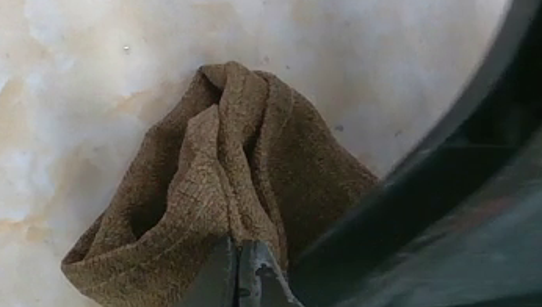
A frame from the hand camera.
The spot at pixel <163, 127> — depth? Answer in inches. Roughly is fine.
7 inches.

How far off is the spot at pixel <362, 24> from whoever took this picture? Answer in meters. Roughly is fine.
0.22 meters.

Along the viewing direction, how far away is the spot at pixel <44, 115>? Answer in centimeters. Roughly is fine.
18 centimeters.

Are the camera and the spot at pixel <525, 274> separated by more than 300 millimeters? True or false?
False.

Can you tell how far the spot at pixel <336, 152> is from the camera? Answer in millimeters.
192 millimeters.

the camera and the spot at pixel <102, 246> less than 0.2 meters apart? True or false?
True.

